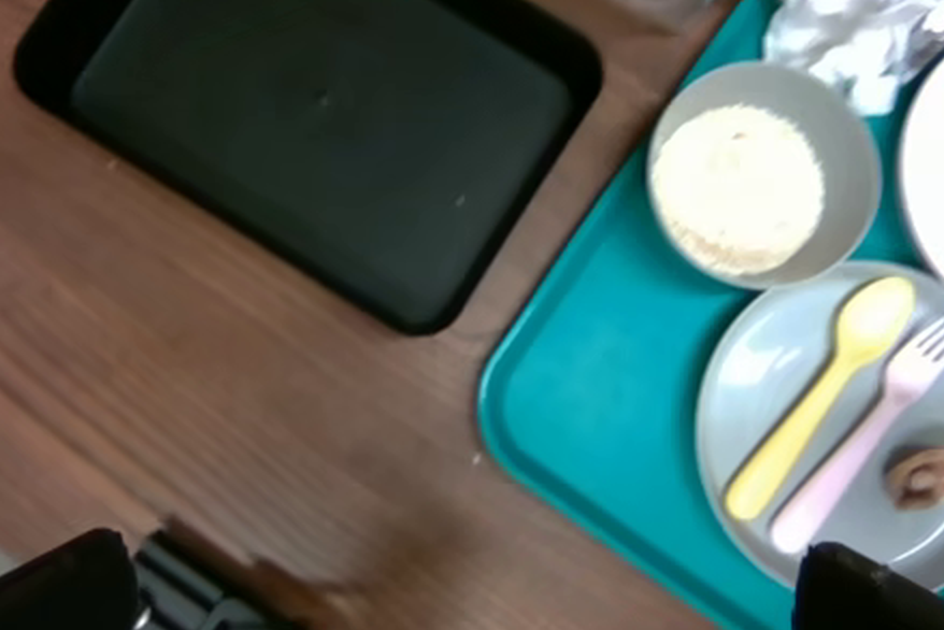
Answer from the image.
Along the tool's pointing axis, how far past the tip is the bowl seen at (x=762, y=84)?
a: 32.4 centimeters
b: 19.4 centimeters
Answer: a
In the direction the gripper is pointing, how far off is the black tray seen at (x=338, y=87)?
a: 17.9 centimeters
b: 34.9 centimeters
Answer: b
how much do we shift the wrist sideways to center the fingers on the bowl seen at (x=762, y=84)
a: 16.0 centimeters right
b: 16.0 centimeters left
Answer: a
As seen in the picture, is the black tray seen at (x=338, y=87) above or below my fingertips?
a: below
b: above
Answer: b
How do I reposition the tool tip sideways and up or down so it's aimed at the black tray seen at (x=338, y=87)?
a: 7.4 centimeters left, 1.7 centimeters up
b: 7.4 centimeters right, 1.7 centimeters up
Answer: a
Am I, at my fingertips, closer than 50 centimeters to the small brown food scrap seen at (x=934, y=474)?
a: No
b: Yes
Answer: b
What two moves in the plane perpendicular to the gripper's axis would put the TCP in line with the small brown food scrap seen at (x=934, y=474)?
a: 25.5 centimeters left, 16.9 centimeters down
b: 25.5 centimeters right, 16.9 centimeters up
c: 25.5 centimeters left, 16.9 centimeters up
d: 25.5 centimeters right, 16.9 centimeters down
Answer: d
